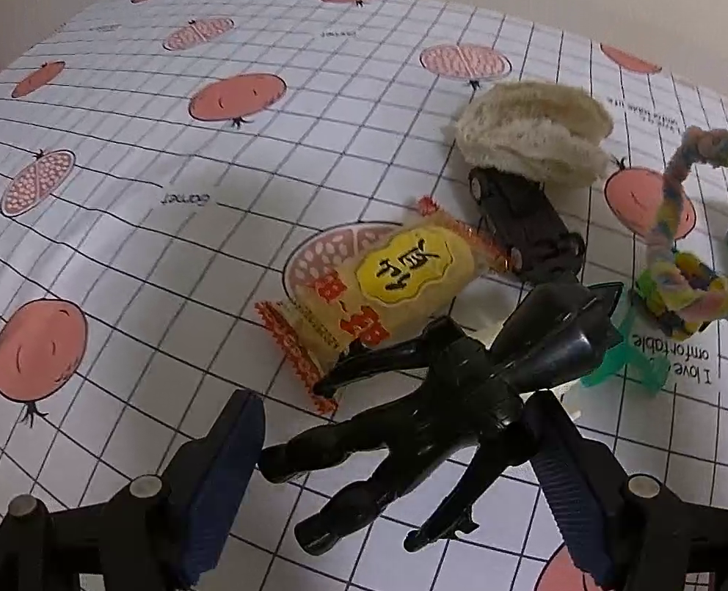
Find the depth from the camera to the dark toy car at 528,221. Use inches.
Estimated at 7.6 in.
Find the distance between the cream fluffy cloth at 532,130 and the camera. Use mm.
Around 194 mm.
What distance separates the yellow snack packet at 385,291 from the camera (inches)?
Around 6.9 in.
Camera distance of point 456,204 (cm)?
The camera is 23.2 cm from point 456,204.
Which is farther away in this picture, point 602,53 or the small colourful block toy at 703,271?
It would be point 602,53.
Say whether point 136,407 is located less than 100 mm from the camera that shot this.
no
